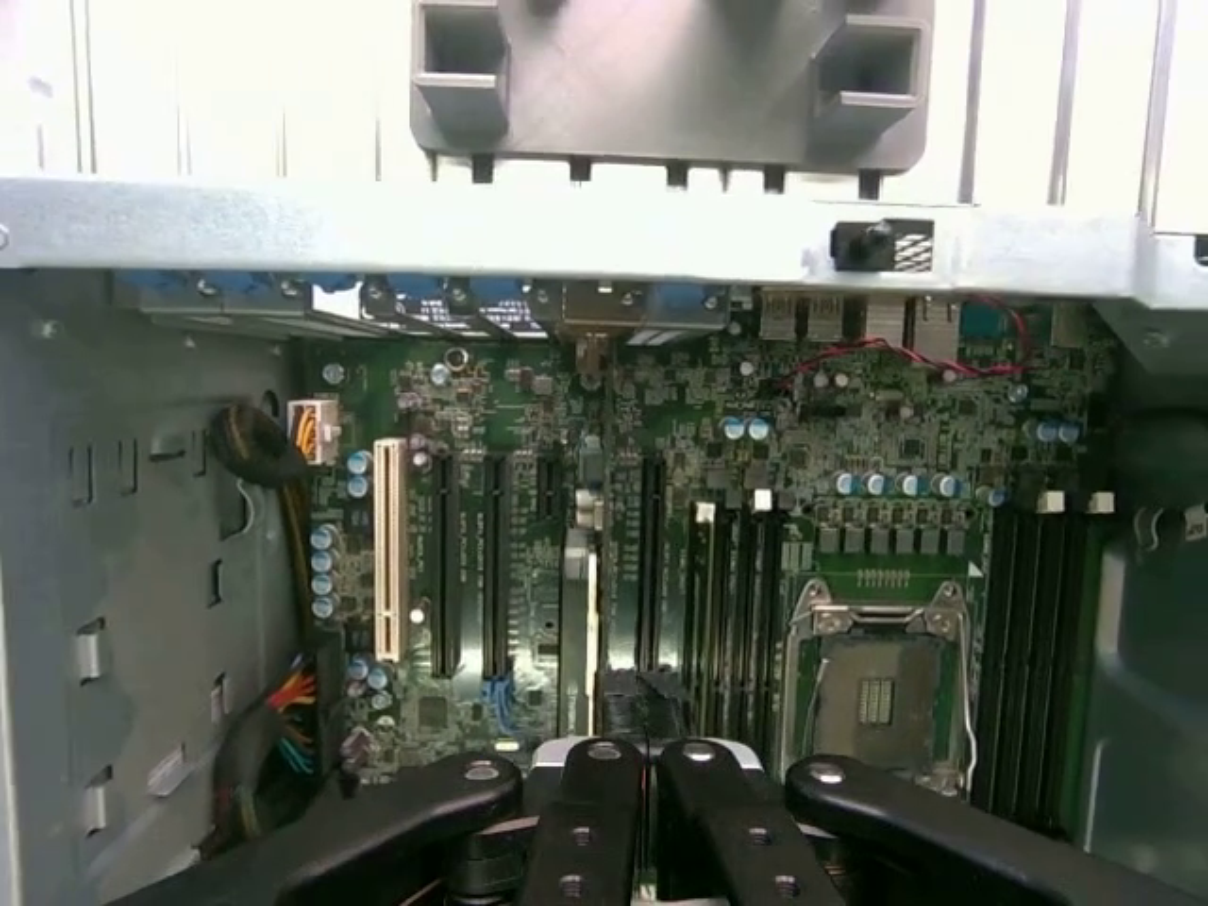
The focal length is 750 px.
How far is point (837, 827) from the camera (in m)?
0.095
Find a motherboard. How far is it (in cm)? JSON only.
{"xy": [744, 510], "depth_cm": 29.6}
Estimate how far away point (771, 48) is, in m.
0.293
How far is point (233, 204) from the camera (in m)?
0.136
